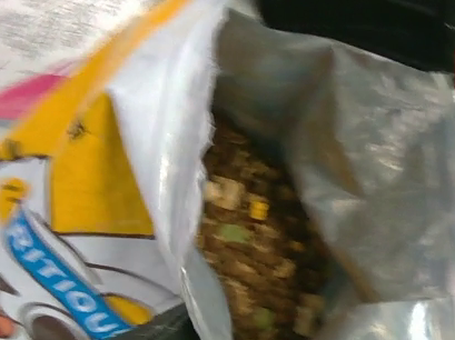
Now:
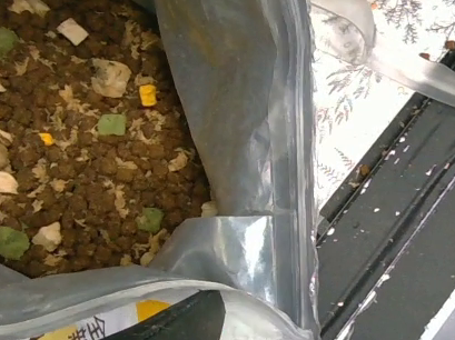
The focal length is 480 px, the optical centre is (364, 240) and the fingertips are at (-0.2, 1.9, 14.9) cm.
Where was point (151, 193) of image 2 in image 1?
[266, 296]
